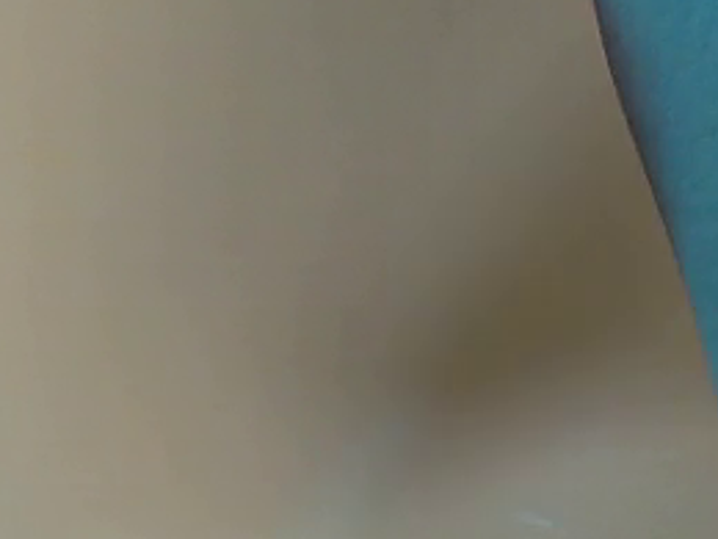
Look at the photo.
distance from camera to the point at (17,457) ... 15.9cm
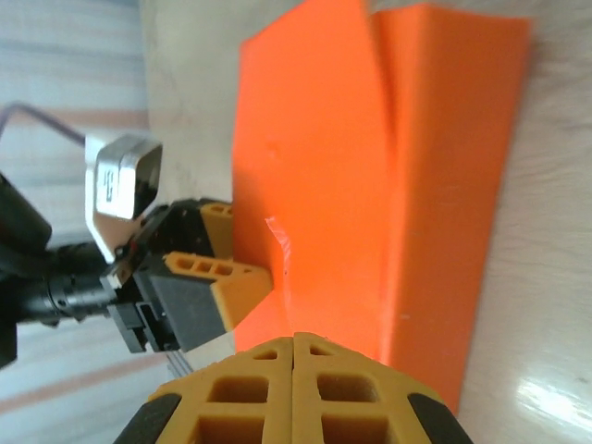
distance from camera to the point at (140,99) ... 72.2cm
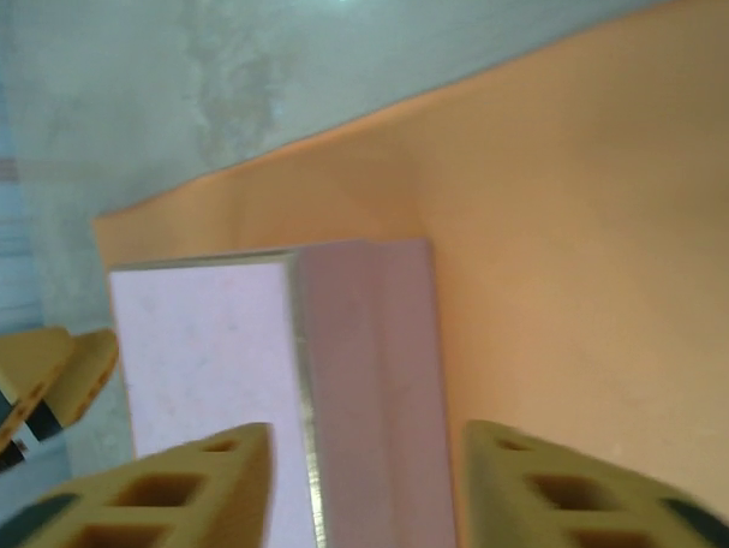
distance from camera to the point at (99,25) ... 38.0cm
